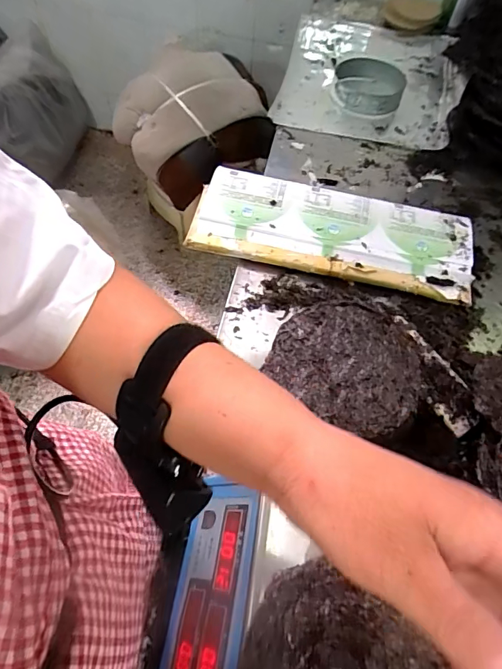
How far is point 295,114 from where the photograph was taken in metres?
1.114

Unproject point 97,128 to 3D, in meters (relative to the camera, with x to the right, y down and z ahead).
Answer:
(-0.774, -1.036, 2.258)

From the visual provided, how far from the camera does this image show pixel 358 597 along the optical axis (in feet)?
1.204

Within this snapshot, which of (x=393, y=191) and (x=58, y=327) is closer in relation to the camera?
(x=58, y=327)

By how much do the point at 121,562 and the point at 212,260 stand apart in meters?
1.516

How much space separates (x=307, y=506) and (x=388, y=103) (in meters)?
1.133

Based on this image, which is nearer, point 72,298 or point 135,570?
point 72,298

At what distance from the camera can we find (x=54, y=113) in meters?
1.871

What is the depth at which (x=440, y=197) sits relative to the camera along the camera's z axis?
0.945 m

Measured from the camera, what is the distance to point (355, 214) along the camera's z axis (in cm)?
84.3

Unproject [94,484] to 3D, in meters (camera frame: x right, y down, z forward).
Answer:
(-0.137, 0.131, 0.392)

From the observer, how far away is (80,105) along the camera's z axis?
2.267 meters

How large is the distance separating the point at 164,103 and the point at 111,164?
85.6 centimetres

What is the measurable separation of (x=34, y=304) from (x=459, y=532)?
0.726 feet

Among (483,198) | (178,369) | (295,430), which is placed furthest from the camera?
(483,198)

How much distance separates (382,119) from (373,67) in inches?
6.44

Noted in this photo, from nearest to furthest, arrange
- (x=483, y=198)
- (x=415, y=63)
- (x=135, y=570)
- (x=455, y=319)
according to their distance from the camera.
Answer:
(x=135, y=570), (x=455, y=319), (x=483, y=198), (x=415, y=63)

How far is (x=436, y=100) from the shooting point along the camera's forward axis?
3.746ft

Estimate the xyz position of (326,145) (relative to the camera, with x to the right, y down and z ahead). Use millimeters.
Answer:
(176, -442, 1050)

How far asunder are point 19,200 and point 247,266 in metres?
0.589

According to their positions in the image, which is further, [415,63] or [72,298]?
[415,63]

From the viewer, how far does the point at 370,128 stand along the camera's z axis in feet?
3.533

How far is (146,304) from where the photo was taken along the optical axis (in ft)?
0.831
